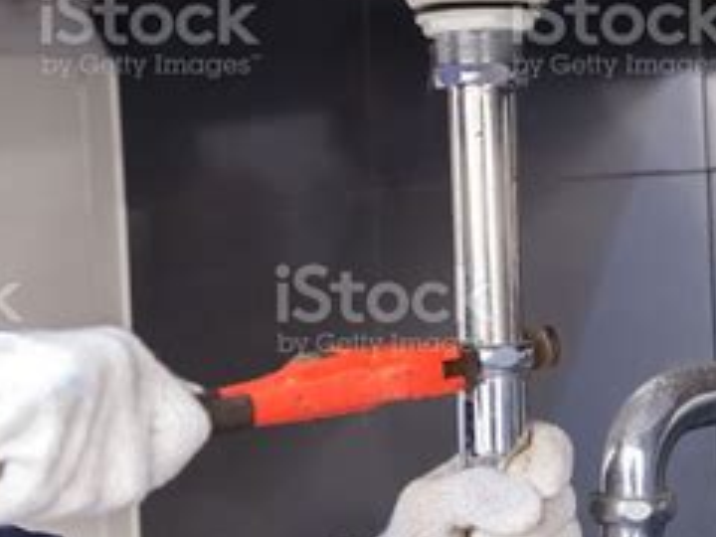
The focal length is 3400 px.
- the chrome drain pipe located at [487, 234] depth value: 1.63 metres
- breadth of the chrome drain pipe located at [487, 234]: 0.03 metres
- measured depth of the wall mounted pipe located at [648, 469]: 1.67 metres
